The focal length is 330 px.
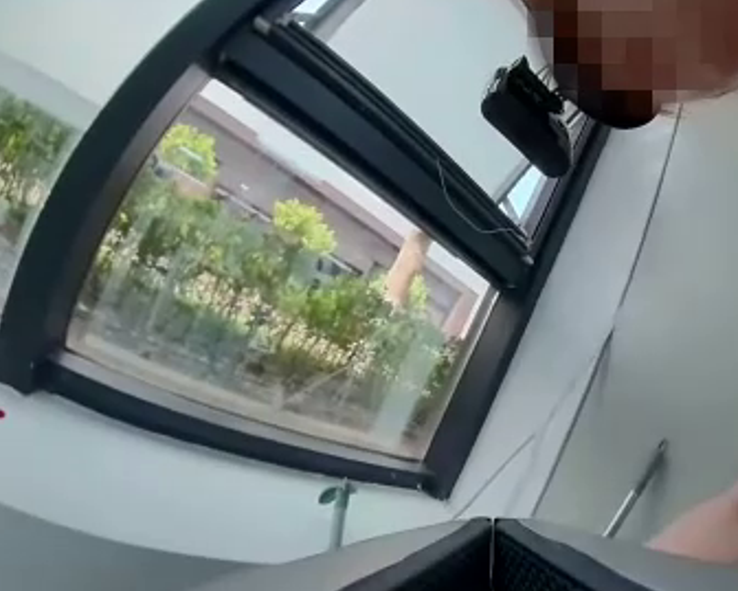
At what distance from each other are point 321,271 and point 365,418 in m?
0.388

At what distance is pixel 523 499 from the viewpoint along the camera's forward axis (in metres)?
0.563

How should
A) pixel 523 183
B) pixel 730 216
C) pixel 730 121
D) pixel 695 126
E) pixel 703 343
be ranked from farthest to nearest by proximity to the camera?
pixel 523 183
pixel 695 126
pixel 730 121
pixel 730 216
pixel 703 343

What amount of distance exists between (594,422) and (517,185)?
0.828 meters

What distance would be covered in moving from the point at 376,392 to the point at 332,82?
700 mm

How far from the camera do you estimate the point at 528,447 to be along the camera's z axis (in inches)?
24.52

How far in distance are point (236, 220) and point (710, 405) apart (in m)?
0.956

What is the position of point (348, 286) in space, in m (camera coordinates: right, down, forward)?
(-0.048, -0.020, 0.796)

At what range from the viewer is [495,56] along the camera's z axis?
0.914 m

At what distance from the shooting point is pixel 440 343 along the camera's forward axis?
91.2 cm

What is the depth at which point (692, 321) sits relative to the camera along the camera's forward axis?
16.93 inches

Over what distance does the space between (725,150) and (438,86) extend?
0.794 meters

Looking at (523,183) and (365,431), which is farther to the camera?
(523,183)

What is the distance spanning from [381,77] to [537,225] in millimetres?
577

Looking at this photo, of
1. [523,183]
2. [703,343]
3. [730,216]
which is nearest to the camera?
[703,343]

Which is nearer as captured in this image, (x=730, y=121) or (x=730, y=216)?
(x=730, y=216)

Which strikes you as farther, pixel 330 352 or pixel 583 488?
pixel 330 352

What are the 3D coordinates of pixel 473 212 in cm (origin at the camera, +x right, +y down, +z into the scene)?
(23.7, -20.5, 76.4)

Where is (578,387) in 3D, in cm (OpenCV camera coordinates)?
(44.0, 19.2, 58.6)

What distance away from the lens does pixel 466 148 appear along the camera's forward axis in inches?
36.85

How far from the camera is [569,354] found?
648mm

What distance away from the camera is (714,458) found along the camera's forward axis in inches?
11.37

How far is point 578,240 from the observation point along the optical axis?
2.619 feet
